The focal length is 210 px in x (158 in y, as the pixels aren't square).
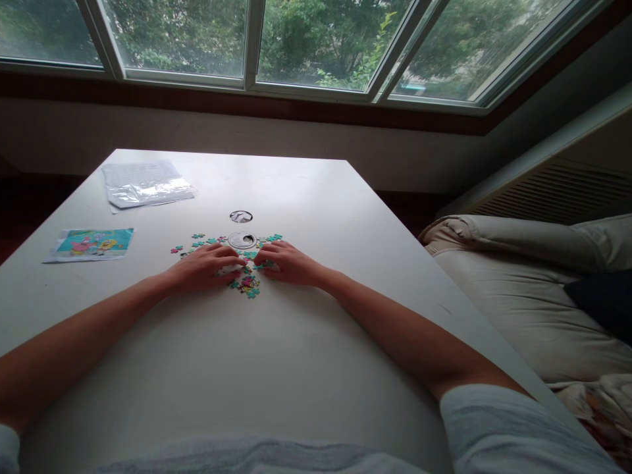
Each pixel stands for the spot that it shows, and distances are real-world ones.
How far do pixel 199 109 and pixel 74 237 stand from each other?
122.0cm

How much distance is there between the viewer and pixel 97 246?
12.53 inches

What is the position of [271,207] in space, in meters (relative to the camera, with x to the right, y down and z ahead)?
(-0.126, -0.108, 0.568)

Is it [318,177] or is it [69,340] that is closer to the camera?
[69,340]

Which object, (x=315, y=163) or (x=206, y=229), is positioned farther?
(x=315, y=163)

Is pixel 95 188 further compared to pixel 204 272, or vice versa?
pixel 95 188

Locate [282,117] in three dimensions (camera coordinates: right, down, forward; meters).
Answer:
(-0.207, -0.966, 1.240)

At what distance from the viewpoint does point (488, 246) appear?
55.12 inches

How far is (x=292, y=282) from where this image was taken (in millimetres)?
380

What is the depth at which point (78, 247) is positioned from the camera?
304 millimetres

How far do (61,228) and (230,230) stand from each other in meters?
0.390

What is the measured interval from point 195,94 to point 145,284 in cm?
139.3

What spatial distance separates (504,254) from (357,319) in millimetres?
1525

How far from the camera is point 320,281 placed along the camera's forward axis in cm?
37.1

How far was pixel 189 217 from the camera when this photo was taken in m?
0.452

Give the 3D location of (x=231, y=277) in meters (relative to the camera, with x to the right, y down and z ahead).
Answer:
(-0.158, 0.104, 0.364)

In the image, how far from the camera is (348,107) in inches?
50.92

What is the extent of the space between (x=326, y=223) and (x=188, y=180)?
458 millimetres

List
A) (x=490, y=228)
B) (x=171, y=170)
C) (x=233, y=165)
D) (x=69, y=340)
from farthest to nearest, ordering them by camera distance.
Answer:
(x=490, y=228) > (x=233, y=165) > (x=171, y=170) > (x=69, y=340)

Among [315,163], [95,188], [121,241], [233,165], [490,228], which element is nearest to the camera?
[121,241]

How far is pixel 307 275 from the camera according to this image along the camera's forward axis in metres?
0.374

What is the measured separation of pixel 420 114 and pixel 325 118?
22.39 inches

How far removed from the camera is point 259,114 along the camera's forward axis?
117.8 centimetres
